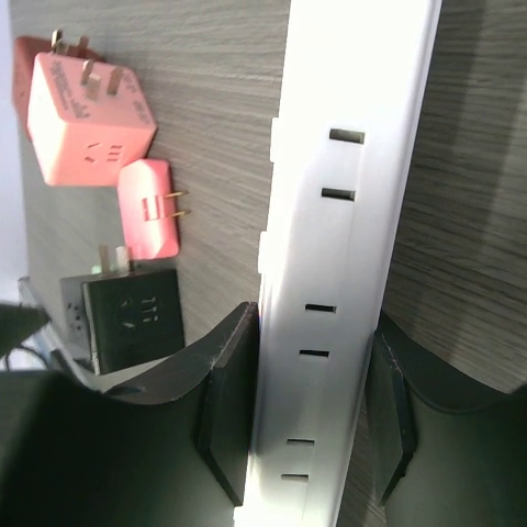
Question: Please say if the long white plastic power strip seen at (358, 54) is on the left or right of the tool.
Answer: For the long white plastic power strip seen at (358, 54), it's right.

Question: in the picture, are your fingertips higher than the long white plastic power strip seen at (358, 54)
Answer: No.

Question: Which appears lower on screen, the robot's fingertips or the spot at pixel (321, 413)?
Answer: In the photo, the spot at pixel (321, 413) appears lower than the robot's fingertips.

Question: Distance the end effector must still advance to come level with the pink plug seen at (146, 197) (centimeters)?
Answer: 12.7 centimeters forward.

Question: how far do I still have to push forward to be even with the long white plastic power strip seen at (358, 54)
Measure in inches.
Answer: Approx. 0.3 inches.

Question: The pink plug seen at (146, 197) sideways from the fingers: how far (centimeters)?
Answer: 11.0 centimeters to the left or so.

